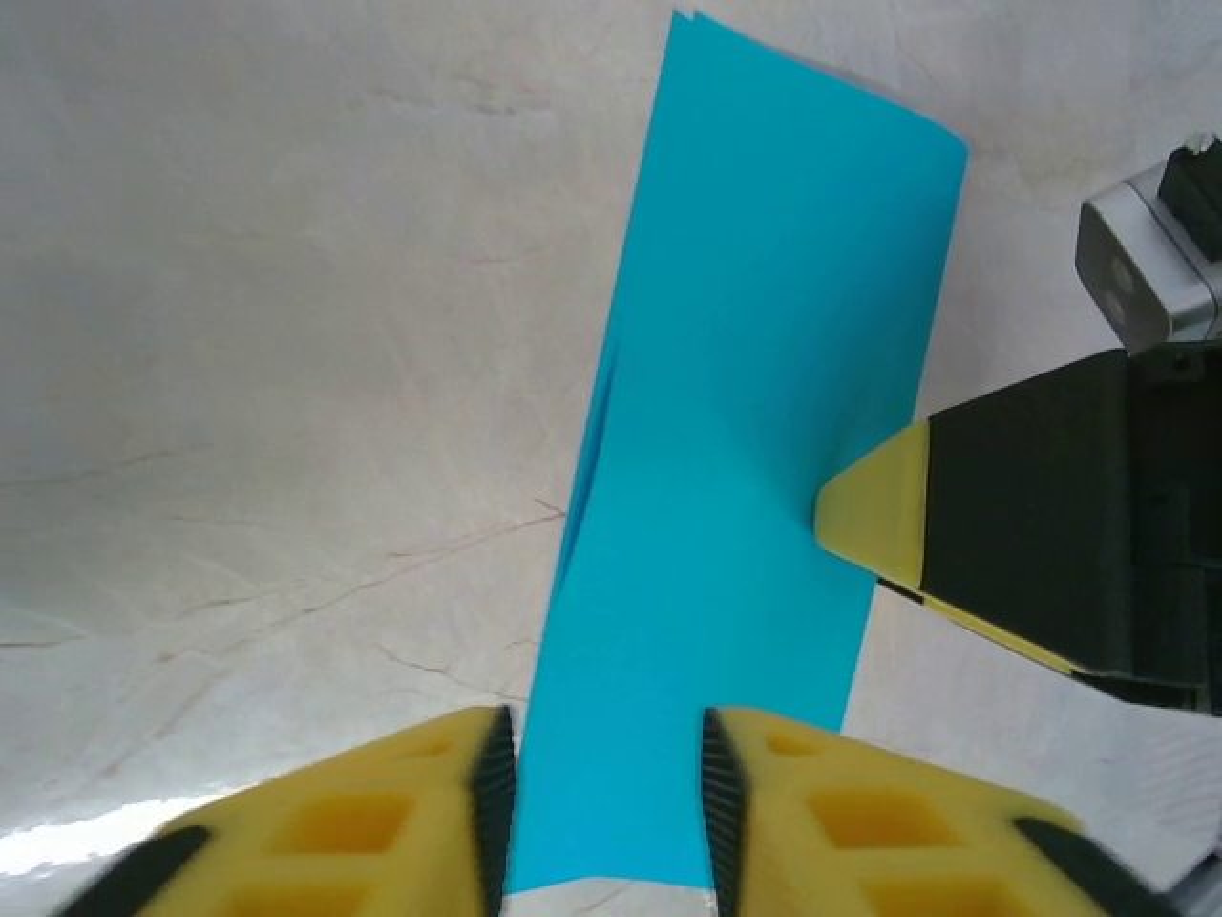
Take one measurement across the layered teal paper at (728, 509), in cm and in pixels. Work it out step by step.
Physical size ~ 20.8 cm
Endpoints: (650, 879), (822, 74)
Size in pixels = sqrt((822 - 650)**2 + (879 - 74)**2) = 823 px
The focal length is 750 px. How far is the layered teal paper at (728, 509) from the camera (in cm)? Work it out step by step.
Distance from the camera = focal length * physical size / size in pixels = 750 * 20.8 / 823 = 19.0 cm
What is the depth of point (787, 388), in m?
0.194
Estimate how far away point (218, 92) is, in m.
0.113
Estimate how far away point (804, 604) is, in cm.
21.2
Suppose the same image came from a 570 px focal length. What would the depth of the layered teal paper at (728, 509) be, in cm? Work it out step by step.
Distance from the camera = focal length * physical size / size in pixels = 570 * 20.8 / 823 = 14.4 cm
